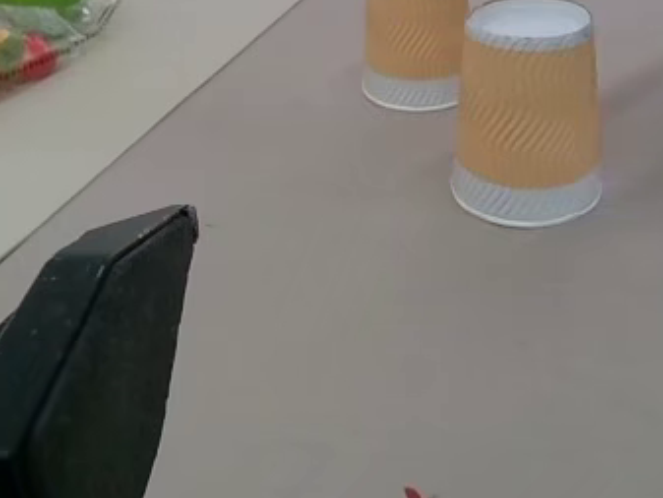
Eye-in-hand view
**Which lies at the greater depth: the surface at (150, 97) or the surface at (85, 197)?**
The surface at (150, 97).

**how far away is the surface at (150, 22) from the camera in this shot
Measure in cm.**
58.5 centimeters.

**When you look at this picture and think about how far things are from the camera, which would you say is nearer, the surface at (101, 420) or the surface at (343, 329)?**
The surface at (101, 420).

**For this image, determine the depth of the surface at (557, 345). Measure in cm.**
28.1 centimeters.

